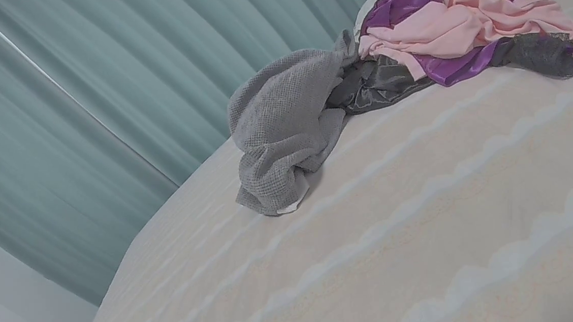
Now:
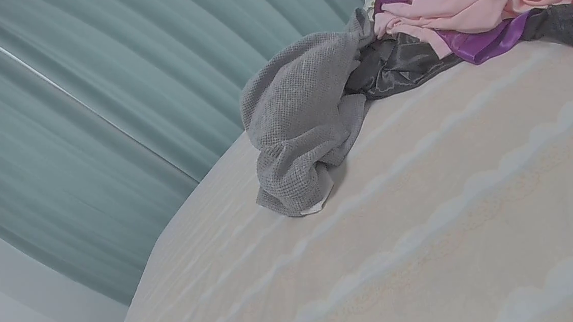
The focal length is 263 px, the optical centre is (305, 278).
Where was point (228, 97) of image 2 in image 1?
[215, 105]
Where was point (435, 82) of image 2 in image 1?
[408, 100]
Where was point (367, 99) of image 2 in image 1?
[346, 113]
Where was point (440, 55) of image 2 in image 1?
[415, 77]
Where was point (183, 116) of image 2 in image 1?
[169, 120]
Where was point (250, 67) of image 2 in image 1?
[239, 77]
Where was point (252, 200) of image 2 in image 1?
[232, 200]
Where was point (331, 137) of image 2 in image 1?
[311, 145]
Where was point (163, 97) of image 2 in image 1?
[152, 99]
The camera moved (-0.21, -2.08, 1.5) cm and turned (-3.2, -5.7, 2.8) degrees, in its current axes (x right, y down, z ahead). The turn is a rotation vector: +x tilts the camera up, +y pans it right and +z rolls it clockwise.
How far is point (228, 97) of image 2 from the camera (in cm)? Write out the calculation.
In image 1: (215, 105)
Lens distortion: too large to triangulate
Estimated depth ~ 116.5 cm
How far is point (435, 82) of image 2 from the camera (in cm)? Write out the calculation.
In image 1: (408, 100)
Lens distortion: too large to triangulate
Estimated depth ~ 21.8 cm
